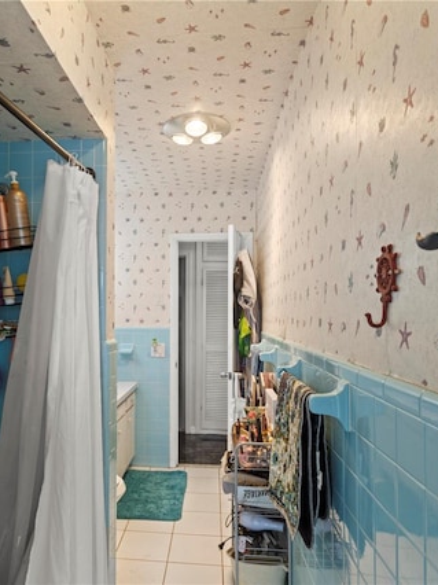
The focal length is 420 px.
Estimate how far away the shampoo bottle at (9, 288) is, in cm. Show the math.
Edge pixels: (6, 266), (9, 305)
Actual size ≈ 15.3 cm
Apparent size = sqrt((9 - 6)^2 + (305 - 266)^2) = 39 px
Distance = focal length * actual size / apparent size = 420 * 15.3 / 39 = 164.8 cm
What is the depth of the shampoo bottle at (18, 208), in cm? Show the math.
Edge pixels: (13, 170), (21, 246)
Actual size ≈ 29.2 cm
Apparent size = sqrt((21 - 13)^2 + (246 - 170)^2) = 76 px
Distance = focal length * actual size / apparent size = 420 * 29.2 / 76 = 161.4 cm
